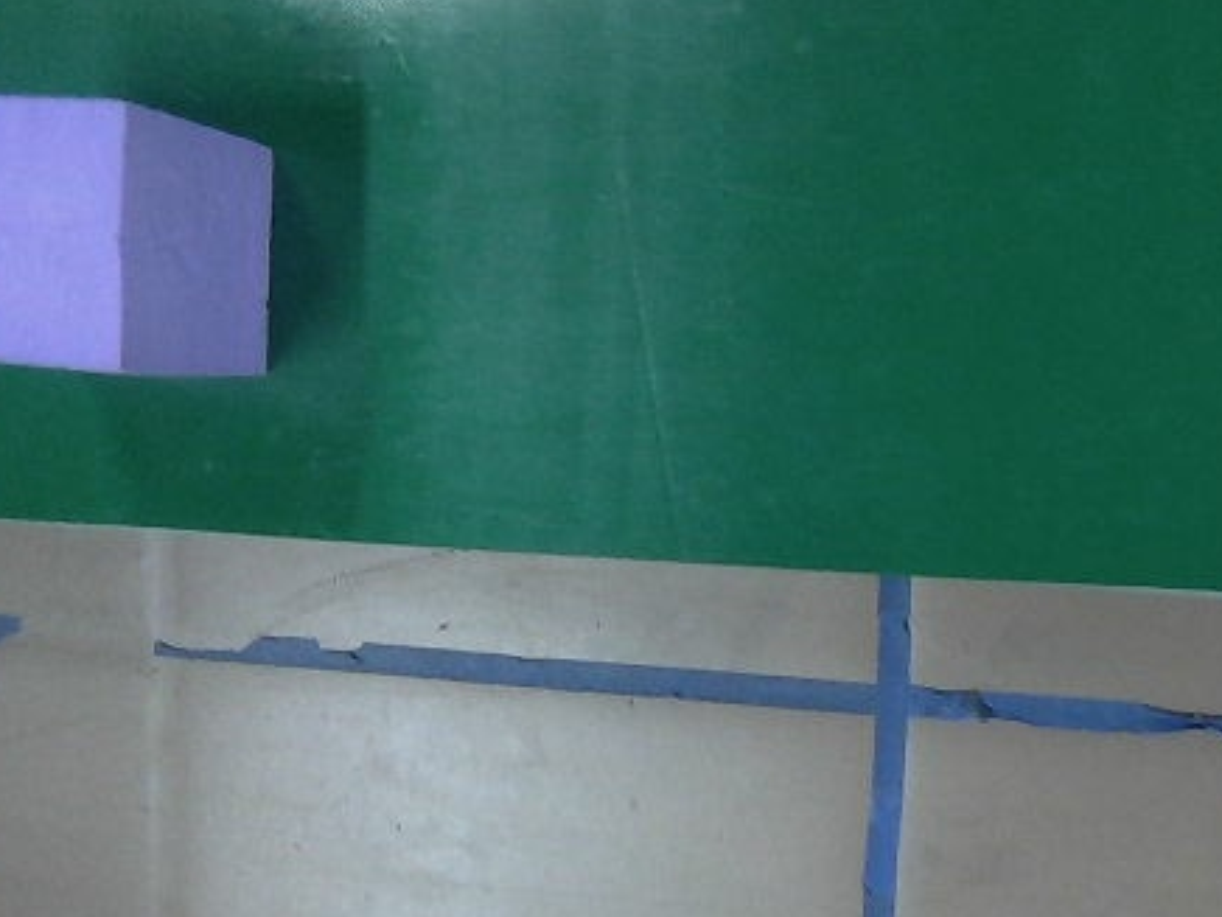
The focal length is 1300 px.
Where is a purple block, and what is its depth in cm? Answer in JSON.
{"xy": [74, 231], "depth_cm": 29.8}
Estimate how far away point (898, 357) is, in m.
0.324
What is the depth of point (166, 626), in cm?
44.4
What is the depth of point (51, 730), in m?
0.455
